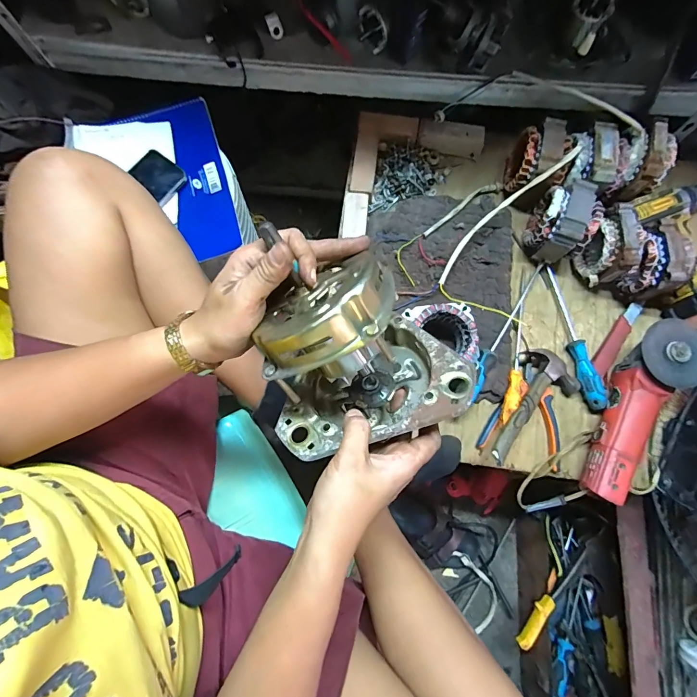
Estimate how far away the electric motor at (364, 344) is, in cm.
33.3
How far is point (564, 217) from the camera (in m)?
0.596
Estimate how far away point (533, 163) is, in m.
0.618
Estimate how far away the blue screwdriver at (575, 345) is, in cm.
63.7
